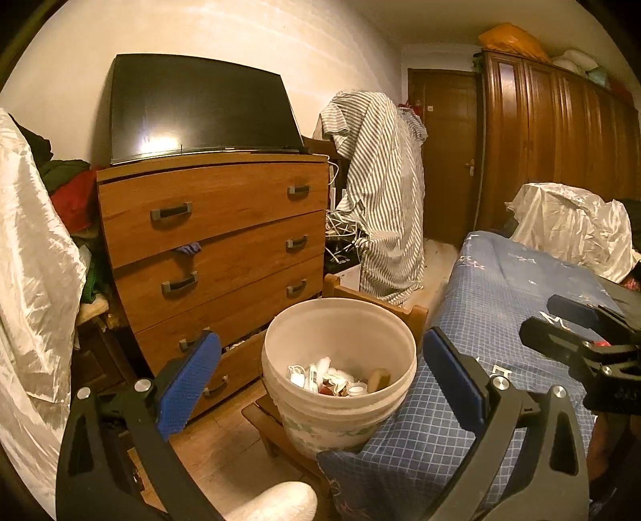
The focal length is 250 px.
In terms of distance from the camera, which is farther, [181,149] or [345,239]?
[345,239]

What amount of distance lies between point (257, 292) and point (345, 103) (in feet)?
4.267

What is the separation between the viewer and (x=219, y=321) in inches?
26.60

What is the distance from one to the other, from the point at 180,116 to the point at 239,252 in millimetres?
510

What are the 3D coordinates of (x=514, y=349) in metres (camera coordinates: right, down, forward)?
(0.396, 0.169, 0.374)

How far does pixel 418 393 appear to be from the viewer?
0.305 metres

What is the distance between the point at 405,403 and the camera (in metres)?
0.294

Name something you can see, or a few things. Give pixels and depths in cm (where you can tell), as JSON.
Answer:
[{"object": "striped cloth", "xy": [385, 200], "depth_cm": 136.6}, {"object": "dark TV", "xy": [196, 108], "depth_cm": 62.8}, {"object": "wooden dresser", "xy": [216, 241], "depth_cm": 60.4}, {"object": "white plastic bucket", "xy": [309, 425], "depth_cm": 28.4}, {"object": "wardrobe", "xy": [561, 140]}]

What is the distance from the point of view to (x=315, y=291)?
3.404 feet

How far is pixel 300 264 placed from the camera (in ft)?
2.977

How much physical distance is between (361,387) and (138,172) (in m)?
0.616

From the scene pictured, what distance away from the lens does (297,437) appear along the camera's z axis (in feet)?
1.060

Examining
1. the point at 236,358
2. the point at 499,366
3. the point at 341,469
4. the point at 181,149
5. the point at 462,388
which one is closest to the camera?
the point at 462,388

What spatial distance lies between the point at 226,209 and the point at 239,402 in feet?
2.203

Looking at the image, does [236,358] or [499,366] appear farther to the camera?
[236,358]

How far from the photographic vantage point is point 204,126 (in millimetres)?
668

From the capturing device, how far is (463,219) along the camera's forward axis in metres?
2.344

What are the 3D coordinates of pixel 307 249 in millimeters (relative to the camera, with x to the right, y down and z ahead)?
(-58, -71, 922)
